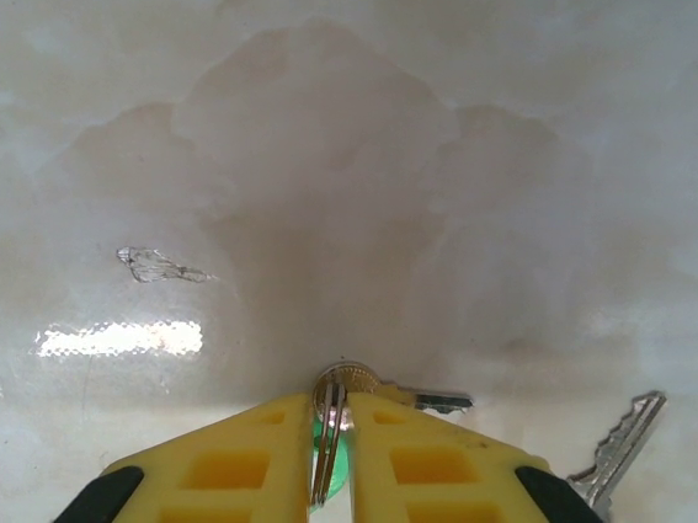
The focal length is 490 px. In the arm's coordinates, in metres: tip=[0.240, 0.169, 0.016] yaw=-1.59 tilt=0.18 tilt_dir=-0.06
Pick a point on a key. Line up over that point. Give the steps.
Key: at (619, 448)
Where the gripper would land: (331, 390)
Error right in the picture ≈ 0.065 m
Error up in the picture ≈ -0.018 m
Picture right, in the arm's axes = (cos(yaw), sin(yaw)) = (cos(-1.59), sin(-1.59)) = (-0.019, -1.000)
Picture up, in the arm's axes = (-sin(yaw), cos(yaw)) = (1.000, -0.019)
Move = error right · picture right + error up · picture up = 0.065 · (-0.019, -1.000) + (-0.018) · (1.000, -0.019) = (-0.019, -0.065) m
Target = tip + move = (0.240, 0.169) + (-0.019, -0.065) = (0.221, 0.104) m
Length of the move = √((-0.019)² + (-0.065)²) = 0.068 m
Lined up before moving (within 0.02 m)? 0.068 ≥ 0.02, so no
